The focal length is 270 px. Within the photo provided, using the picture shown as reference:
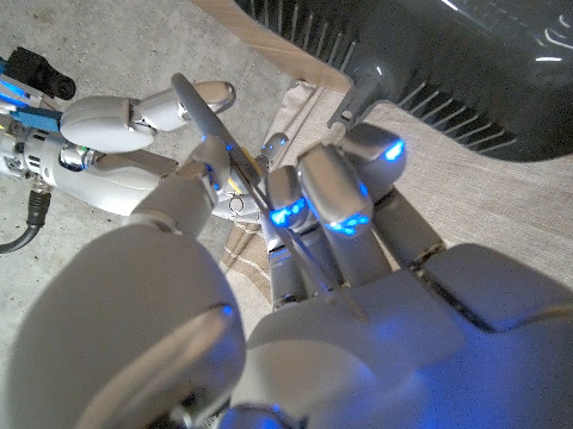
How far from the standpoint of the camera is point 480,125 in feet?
0.714

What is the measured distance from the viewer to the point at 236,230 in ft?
3.301

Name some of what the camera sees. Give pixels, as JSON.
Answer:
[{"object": "thin metal blades", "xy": [306, 256]}]

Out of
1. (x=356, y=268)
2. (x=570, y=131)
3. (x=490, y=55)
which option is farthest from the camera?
(x=490, y=55)

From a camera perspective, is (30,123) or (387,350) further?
(30,123)

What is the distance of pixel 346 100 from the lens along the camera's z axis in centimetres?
27.4

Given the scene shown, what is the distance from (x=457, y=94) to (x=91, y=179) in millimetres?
300

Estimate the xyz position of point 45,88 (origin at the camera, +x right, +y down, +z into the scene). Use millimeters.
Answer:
(-193, -93, 223)

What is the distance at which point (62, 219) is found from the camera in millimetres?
716

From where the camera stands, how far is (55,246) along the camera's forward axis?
730mm

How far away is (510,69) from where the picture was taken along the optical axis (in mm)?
212

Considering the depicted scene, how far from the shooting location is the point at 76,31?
1.936 ft

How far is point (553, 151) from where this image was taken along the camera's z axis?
0.634 feet

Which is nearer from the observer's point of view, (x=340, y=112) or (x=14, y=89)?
(x=14, y=89)

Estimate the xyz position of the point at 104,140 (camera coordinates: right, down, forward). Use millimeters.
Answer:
(-126, -48, 191)

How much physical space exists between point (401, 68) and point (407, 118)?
0.379m

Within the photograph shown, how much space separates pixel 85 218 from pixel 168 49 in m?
0.467

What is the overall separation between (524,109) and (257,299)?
2.529ft
